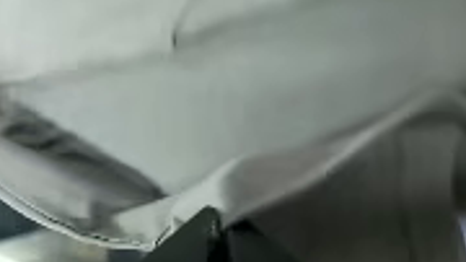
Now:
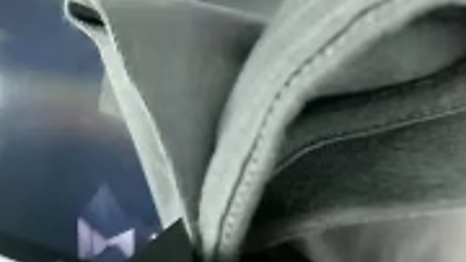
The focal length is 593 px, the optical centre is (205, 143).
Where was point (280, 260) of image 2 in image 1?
on the gripper
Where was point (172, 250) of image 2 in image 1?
on the gripper
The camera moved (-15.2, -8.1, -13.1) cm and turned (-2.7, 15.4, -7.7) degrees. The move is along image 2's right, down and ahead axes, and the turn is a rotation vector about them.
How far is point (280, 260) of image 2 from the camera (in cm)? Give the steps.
Match in image 1: it moves with the camera, so can't triangulate
Depth ≈ 15.2 cm
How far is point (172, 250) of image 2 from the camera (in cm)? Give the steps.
Match in image 1: it moves with the camera, so can't triangulate
Depth ≈ 15.7 cm
